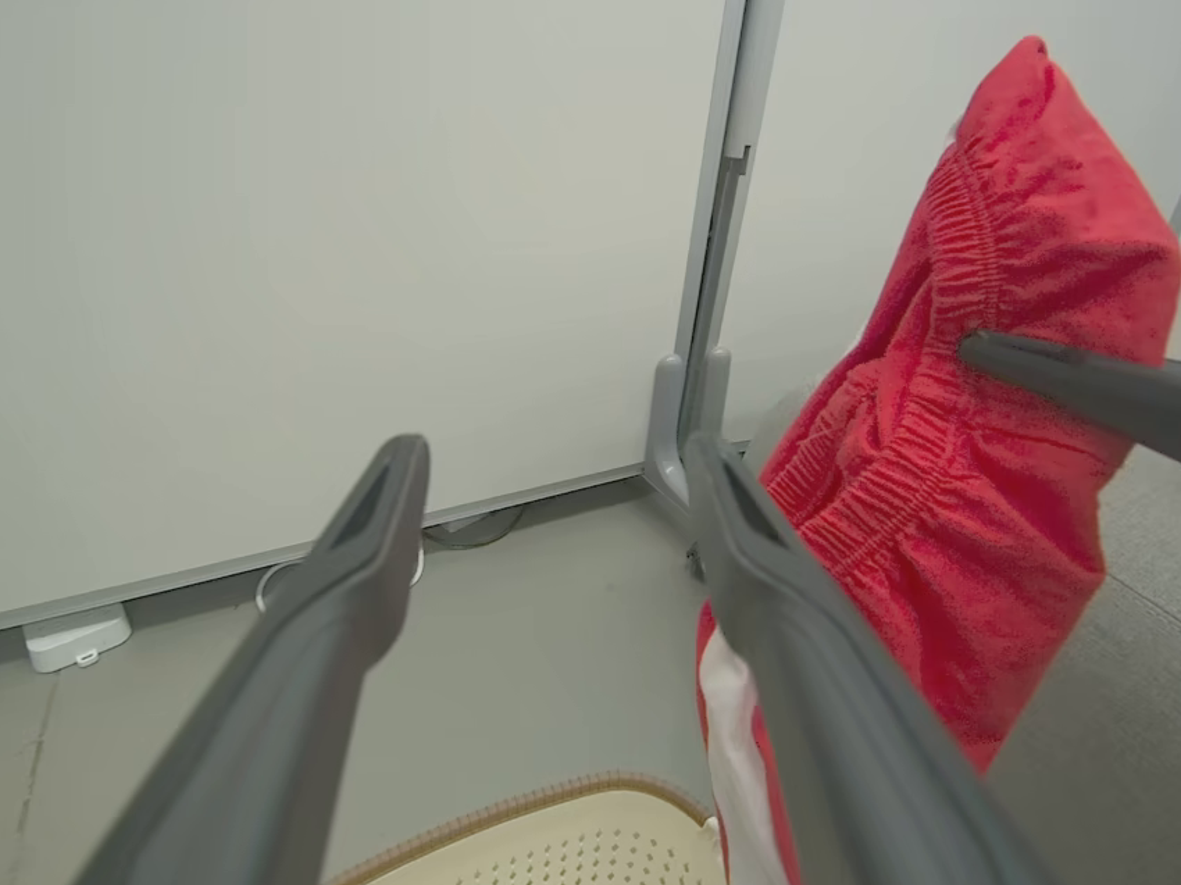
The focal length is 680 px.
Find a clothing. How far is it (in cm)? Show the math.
Pixel: (932, 474)
Edge pixels: (867, 325), (1118, 465)
Apparent size = sqrt((1118 - 867)^2 + (465 - 325)^2) = 287 px
True size ≈ 7.8 cm
Distance = focal length * true size / apparent size = 680 * 7.8 / 287 = 18.5 cm
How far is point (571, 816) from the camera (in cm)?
44.9
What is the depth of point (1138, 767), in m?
0.36
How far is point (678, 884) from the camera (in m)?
0.44
